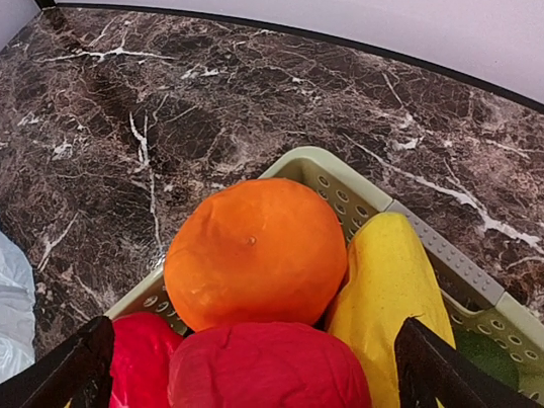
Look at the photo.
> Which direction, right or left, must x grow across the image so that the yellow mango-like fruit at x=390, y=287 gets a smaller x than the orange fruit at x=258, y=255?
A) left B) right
A
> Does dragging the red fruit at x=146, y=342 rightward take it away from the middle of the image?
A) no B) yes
A
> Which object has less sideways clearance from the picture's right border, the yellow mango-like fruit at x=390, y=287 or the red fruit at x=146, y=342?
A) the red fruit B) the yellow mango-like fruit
B
